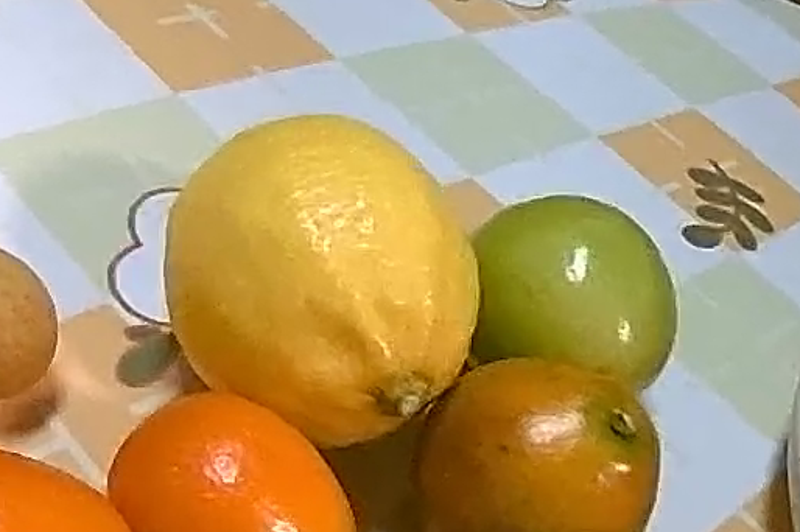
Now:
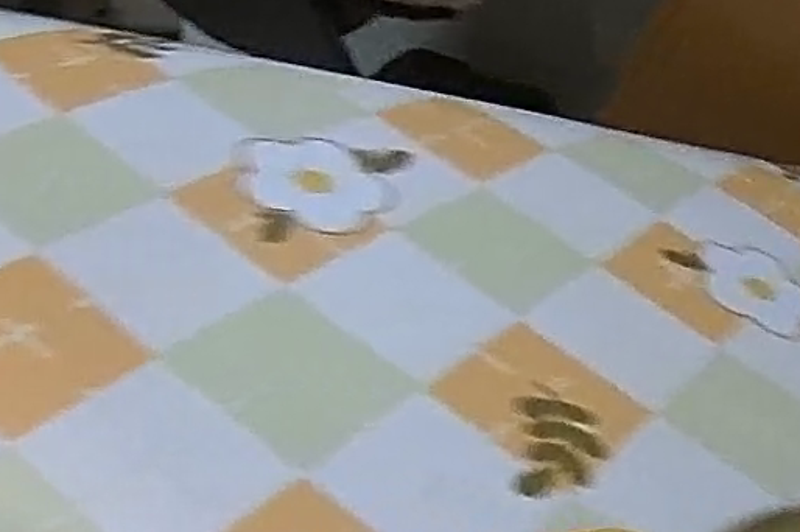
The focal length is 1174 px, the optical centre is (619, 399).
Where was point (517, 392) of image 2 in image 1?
[689, 163]
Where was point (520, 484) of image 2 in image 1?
[687, 232]
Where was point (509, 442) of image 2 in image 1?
[679, 198]
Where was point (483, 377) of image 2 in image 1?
[656, 143]
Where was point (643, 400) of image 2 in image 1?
out of view
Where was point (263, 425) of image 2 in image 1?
[436, 131]
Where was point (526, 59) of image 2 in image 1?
hidden
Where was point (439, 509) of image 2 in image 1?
hidden
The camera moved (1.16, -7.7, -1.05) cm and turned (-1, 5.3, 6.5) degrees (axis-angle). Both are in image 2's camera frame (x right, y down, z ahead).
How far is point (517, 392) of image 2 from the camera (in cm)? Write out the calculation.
In image 1: (689, 163)
Lens distortion: small
Without the rotation = (689, 163) rotated by (1, -5.3, -6.5) degrees = (552, 141)
Parallax in y = 141 - 392 = -251 px
Pixels from centre = 141 - 399 = -258 px
Depth = (focal length * move down - pixels from centre * move ahead) / parallax = (1174 * (-7.7) - (-258) * (-1.05)) / (-251) = (-9039.8 - 270.9) / (-251) = -9310.7 / (-251) = 37.1 cm
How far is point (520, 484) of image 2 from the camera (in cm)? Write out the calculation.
In image 1: (687, 232)
Lens distortion: small
Without the rotation = (687, 232) rotated by (1, -5.3, -6.5) degrees = (558, 211)
Parallax in y = 211 - 484 = -273 px
Pixels from centre = 211 - 399 = -188 px
Depth = (focal length * move down - pixels from centre * move ahead) / parallax = (1174 * (-7.7) - (-188) * (-1.05)) / (-273) = (-9039.8 - 197.4) / (-273) = -9237.2 / (-273) = 33.8 cm
